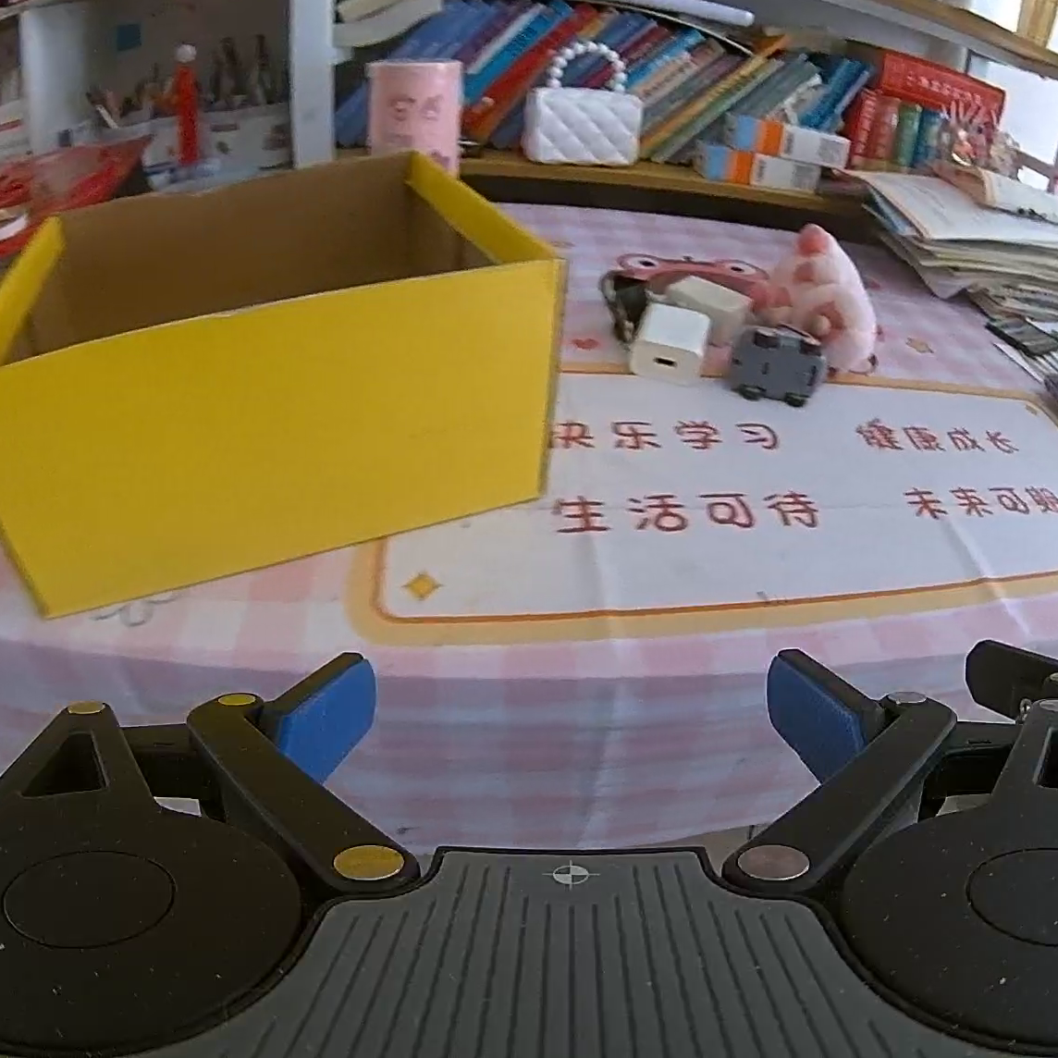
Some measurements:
- Does a 100 mm opening suffice to grasp the charger near (x=668, y=343) across its width? True or false?
= true
- From where this photo was taken, how far away is the open yellow cardboard box near (x=266, y=412), in mm? Just the number.
= 233
